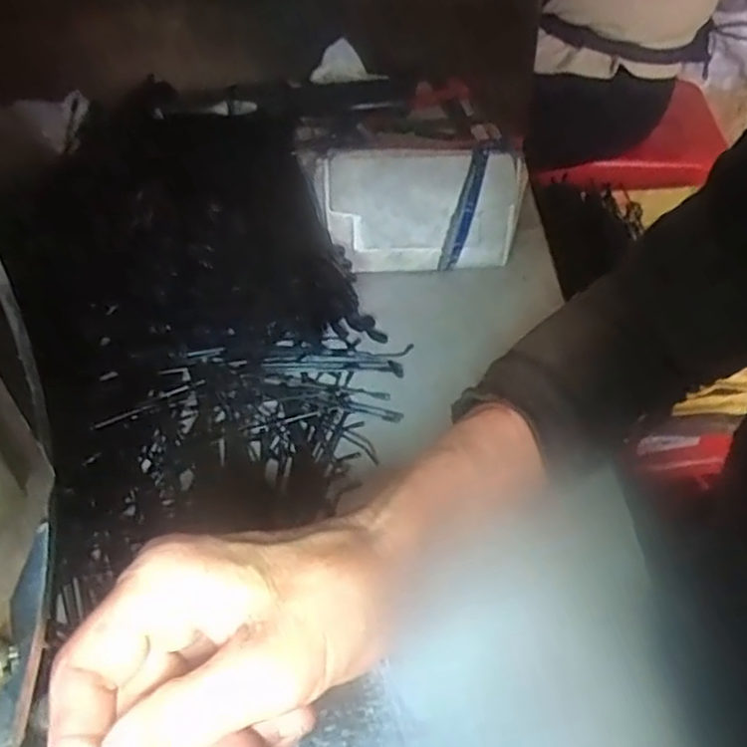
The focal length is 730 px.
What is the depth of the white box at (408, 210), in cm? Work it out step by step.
Endpoints: (313, 188), (526, 186)
Physical size ≈ 13.4 cm
Size in the image = √((526 − 313)² + (188 − 186)²) = 213 px
Distance from the camera = focal length × physical size / size in the image = 730 × 13.4 / 213 = 45.9 cm
